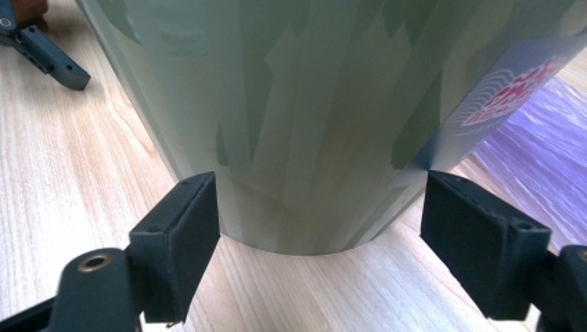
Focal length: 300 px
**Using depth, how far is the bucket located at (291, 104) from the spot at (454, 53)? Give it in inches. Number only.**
1.5

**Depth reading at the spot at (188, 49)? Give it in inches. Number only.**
2.8

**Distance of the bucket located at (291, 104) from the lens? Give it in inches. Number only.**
2.7

